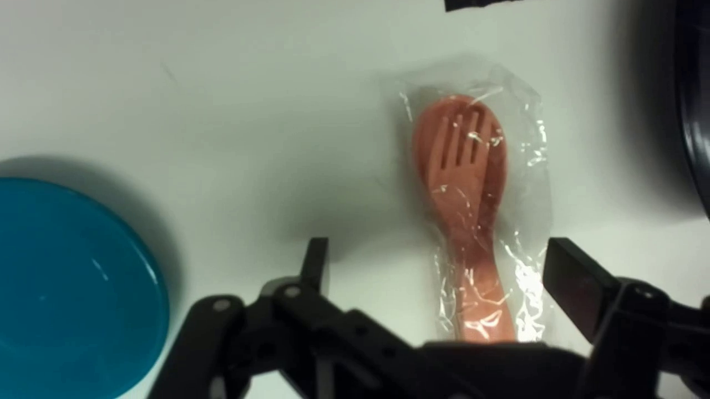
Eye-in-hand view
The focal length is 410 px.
[request] How much distance separates the camera from the spot at (663, 134)?
[reply] Approximately 17.6cm.
[request] What distance separates the pinkish-red fork at (457, 180) from the camera?
[reply] 16.6cm.
[request] Identify the one closer to the camera: the cutlery packet at (474, 216) or the spot at (669, 312).
[reply] The spot at (669, 312) is closer.
[request] From the camera, how far is the spoon at (495, 172)?
[reply] That's 16.7cm.
[request] how far between the pinkish-red fork at (457, 180) and the cutlery packet at (474, 216)
[reply] Around 1.7cm.
[request] How much distance separates the camera from the spot at (449, 125)?
[reply] 16.1cm from the camera.
